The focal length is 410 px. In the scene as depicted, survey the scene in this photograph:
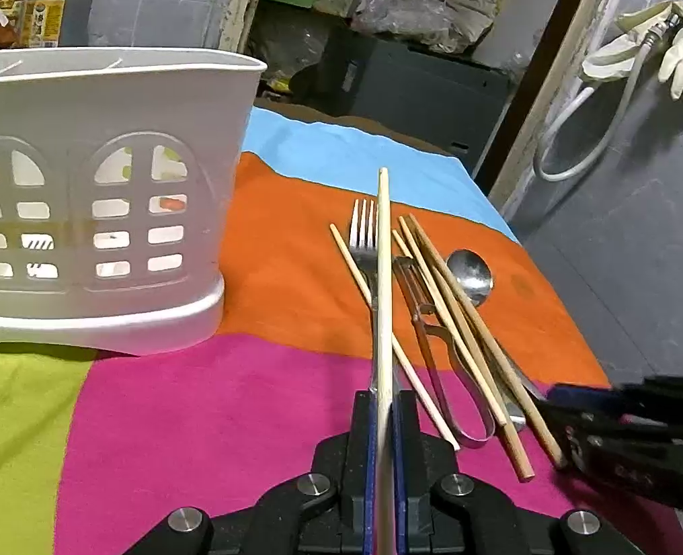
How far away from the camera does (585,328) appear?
812mm

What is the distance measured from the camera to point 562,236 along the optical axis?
91.6 centimetres

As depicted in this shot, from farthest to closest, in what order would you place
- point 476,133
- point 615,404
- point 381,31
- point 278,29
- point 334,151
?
point 278,29, point 476,133, point 381,31, point 334,151, point 615,404

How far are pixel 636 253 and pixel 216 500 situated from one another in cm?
87.6

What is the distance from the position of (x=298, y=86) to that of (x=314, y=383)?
1.683 m

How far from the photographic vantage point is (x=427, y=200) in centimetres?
40.3

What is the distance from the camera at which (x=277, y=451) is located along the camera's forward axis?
162 mm

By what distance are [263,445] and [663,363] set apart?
0.788m

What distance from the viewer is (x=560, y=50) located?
0.770m

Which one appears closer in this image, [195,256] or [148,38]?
[195,256]

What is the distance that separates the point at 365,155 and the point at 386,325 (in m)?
0.342

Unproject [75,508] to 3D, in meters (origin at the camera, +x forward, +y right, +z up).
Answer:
(0.109, -0.099, -0.081)

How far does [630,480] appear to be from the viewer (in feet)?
0.428

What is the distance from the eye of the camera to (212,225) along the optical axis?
6.67 inches

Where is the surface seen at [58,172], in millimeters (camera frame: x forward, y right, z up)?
(116, -99, 37)

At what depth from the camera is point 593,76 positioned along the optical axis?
2.153ft

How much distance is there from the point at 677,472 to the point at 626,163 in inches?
34.00

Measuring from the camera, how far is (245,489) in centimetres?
14.3

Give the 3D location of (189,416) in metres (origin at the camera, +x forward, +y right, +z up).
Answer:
(0.161, -0.066, -0.058)

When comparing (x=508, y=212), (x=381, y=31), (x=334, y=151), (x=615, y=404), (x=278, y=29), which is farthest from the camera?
(x=278, y=29)

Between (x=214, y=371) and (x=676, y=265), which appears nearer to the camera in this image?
(x=214, y=371)

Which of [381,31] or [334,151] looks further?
[381,31]

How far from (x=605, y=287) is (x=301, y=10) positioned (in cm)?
171.2
